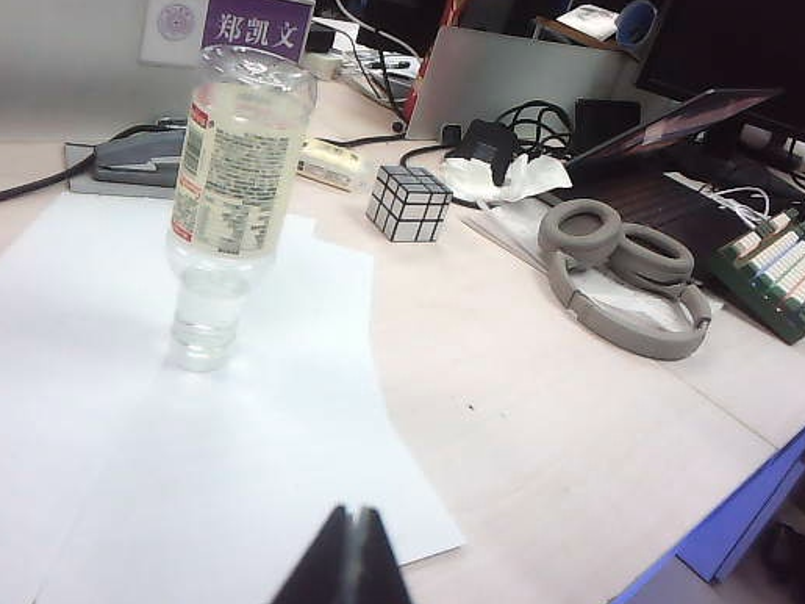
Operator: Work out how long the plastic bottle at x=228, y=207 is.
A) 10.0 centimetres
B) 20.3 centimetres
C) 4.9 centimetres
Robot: B
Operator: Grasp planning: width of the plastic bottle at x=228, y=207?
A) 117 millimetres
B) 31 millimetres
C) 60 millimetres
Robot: C
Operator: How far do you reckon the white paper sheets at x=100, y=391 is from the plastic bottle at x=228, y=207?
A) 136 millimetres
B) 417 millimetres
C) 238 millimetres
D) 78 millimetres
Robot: A
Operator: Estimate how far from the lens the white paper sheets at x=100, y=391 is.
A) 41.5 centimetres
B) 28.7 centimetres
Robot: A
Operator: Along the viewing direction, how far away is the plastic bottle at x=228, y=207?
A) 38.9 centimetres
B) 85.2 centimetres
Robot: A
